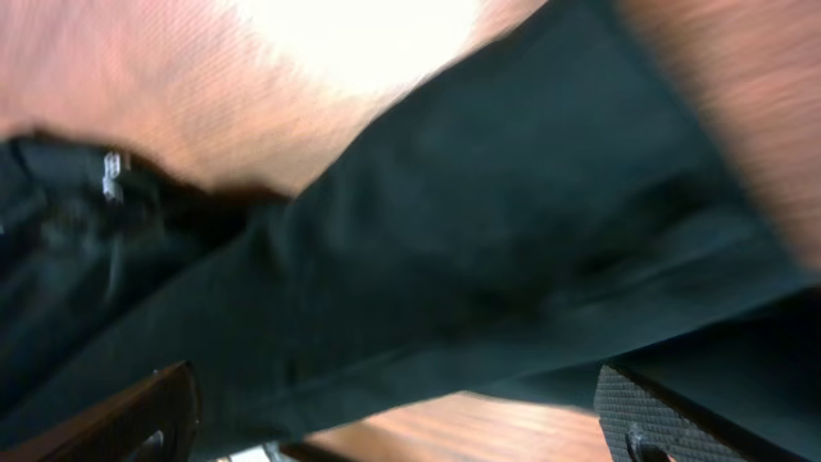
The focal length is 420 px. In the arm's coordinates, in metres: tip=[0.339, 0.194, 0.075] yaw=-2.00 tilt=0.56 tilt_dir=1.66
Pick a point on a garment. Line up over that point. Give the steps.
Garment: pixel (529, 232)
Going straight down, the gripper lands at: (512, 205)
Error right in the image ≈ 0.008 m
Error up in the image ≈ -0.007 m
Image right, in the arm's axes = (cos(yaw), sin(yaw)) = (cos(-2.00), sin(-2.00)) = (-0.416, -0.909)
Image up, in the arm's axes = (-sin(yaw), cos(yaw)) = (0.909, -0.416)
Move = error right × image right + error up × image up = 0.008 × (-0.416, -0.909) + (-0.007) × (0.909, -0.416) = (-0.010, -0.004) m
New position = tip + move = (0.339, 0.194) + (-0.010, -0.004) = (0.329, 0.190) m
Distance to move = √((-0.010)² + (-0.004)²) = 0.011 m
Lined up before moving (within 0.02 m)? 0.011 < 0.02, so yes
